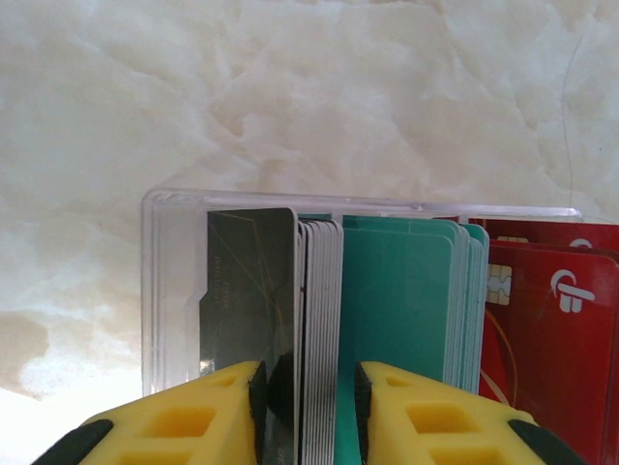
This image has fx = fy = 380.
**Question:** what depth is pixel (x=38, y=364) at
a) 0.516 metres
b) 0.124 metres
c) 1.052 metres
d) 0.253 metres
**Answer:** b

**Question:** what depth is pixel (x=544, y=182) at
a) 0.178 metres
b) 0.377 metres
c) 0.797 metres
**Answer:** a

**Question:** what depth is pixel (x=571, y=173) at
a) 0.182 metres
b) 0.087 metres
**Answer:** a

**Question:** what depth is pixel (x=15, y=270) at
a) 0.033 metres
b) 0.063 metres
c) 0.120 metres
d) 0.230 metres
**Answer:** c

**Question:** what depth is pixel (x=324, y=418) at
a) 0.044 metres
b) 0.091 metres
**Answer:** b

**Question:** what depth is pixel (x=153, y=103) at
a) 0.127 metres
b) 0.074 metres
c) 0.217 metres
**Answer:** a

